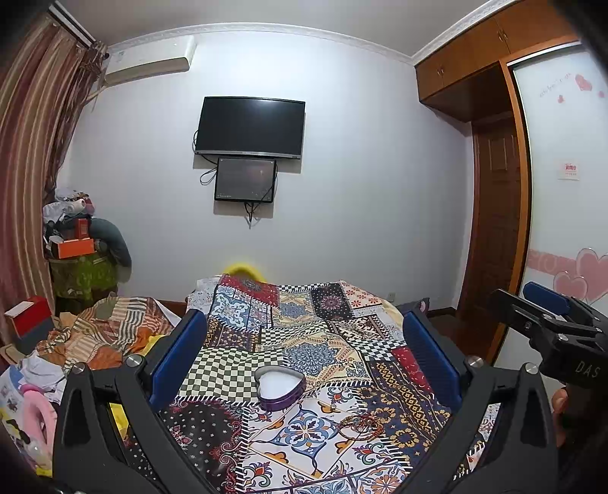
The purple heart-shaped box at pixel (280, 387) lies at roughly 38.0 centimeters from the camera.
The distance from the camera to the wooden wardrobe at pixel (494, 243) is 155.4 centimeters.
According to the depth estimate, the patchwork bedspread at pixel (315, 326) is 65.8 centimeters from the camera.
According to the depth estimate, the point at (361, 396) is 34.0 centimeters from the camera.
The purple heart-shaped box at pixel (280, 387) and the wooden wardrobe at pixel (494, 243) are 209.1 centimeters apart.
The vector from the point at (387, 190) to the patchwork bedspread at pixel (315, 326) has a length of 140.8 centimeters.
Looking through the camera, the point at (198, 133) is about 134.3 centimeters away.
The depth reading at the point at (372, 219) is 174.3 centimeters.
